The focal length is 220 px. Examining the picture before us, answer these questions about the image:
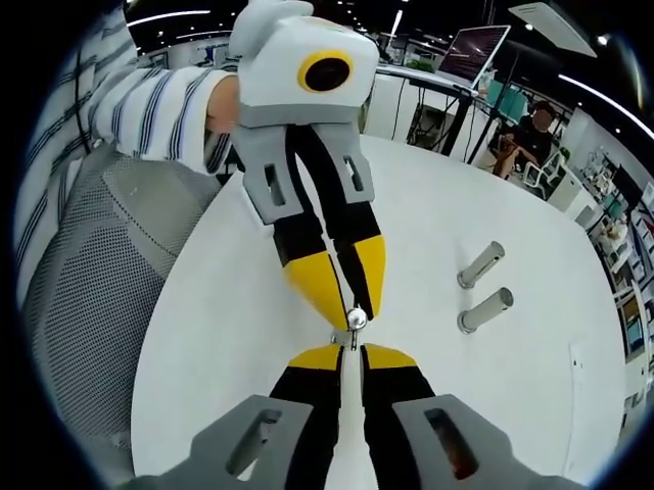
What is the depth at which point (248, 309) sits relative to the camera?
17.5 cm

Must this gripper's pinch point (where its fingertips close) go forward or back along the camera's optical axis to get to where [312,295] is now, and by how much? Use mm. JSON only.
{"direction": "back", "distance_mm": 20}

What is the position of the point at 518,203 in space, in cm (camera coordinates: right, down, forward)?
(42.4, -10.9, 37.6)

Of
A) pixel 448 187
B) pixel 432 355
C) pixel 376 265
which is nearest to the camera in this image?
pixel 376 265

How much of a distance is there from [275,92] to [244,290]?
6.47 inches

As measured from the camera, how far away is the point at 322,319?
7.08 inches

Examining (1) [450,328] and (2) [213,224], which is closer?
(1) [450,328]

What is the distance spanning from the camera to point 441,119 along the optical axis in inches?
64.23

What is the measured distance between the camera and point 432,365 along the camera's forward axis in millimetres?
161

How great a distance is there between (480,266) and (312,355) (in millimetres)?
192

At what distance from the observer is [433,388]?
14.8 centimetres

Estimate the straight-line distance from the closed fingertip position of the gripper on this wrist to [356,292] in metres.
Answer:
0.04

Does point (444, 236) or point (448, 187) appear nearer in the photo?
point (444, 236)

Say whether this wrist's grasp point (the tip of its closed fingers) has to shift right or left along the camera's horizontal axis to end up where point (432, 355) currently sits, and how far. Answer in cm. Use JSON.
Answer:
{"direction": "right", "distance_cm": 8.0}

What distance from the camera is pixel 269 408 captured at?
48 millimetres

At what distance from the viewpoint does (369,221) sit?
4.99 inches

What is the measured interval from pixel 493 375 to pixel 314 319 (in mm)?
196

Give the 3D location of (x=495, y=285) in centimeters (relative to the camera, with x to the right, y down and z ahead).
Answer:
(19.9, 4.6, 22.4)

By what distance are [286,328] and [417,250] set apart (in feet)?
0.54

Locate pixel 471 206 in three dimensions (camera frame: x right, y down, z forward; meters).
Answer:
(0.226, -0.074, 0.319)

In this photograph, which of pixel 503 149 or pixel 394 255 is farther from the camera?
pixel 503 149

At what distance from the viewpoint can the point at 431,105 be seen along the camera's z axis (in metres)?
1.37

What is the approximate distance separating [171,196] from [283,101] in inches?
9.17

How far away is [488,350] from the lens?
171 mm

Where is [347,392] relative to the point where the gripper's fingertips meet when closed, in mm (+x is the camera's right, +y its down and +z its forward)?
(2, 50, 18)

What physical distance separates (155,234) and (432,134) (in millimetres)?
2266

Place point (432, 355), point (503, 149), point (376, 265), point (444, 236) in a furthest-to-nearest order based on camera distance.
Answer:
point (503, 149) → point (444, 236) → point (432, 355) → point (376, 265)
